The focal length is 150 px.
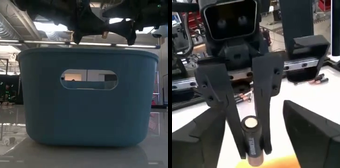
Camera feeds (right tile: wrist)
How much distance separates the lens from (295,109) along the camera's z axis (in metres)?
0.090

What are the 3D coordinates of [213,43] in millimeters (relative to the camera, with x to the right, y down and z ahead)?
(-42, -40, 144)

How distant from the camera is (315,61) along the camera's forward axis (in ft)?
0.568

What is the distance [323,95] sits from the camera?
485 millimetres

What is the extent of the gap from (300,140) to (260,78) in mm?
67

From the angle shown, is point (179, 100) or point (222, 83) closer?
point (222, 83)

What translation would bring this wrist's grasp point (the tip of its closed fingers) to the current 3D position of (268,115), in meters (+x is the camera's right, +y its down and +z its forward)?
(0.010, 0.006, 0.013)

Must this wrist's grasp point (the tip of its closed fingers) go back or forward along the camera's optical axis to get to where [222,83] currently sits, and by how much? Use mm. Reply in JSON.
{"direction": "forward", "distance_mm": 23}

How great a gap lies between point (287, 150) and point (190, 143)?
0.331 m

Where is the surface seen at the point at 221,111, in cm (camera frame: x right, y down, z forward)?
(-2.0, 1.6, 8.7)

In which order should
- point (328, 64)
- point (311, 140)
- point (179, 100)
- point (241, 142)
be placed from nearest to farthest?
1. point (311, 140)
2. point (241, 142)
3. point (179, 100)
4. point (328, 64)

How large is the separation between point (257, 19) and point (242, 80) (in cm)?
6.3

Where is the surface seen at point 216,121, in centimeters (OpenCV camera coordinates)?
(-2.1, 2.0, 7.9)

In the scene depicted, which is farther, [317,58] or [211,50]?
[317,58]

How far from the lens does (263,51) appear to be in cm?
15.8

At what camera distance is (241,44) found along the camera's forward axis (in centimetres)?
14.6

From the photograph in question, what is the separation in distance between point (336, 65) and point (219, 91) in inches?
23.12

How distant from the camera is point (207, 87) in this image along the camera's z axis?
138 mm

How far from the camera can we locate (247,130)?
10.0 centimetres

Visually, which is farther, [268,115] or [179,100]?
[179,100]

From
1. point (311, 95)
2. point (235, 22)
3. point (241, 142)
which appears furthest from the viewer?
point (311, 95)

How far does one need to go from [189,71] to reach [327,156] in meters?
0.144

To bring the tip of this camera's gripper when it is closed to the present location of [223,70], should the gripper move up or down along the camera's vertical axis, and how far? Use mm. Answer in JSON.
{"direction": "up", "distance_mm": 30}

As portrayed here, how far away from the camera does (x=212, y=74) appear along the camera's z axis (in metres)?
0.132

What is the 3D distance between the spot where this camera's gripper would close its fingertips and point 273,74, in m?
0.044

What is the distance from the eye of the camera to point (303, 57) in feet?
0.566

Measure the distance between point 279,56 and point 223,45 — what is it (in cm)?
5.4
